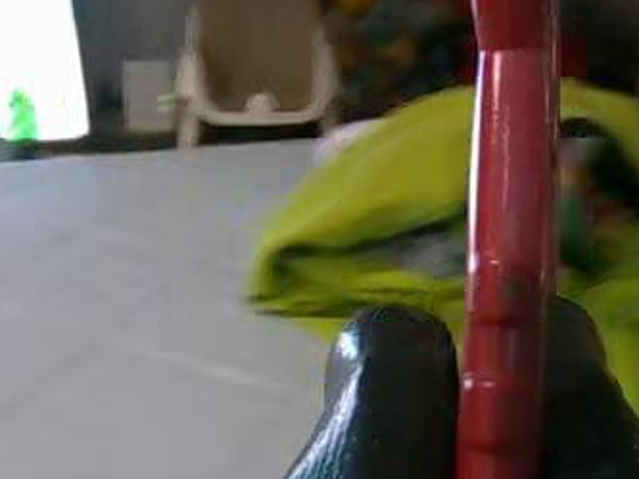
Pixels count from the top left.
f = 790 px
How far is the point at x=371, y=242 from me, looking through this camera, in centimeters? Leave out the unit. 37.8
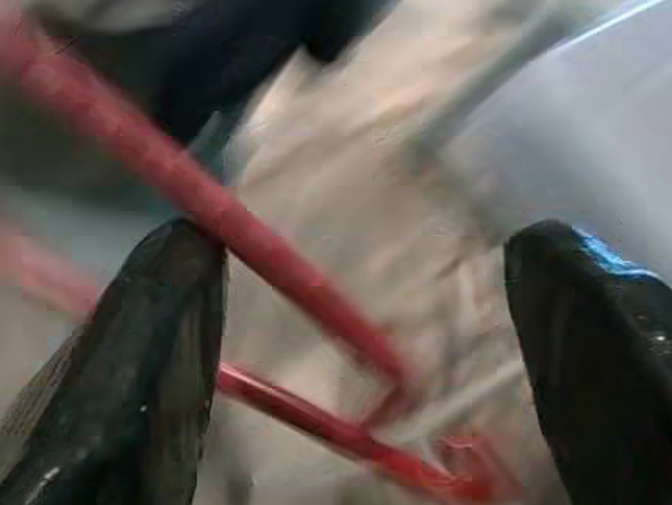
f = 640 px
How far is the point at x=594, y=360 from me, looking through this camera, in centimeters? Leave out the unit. 7.3
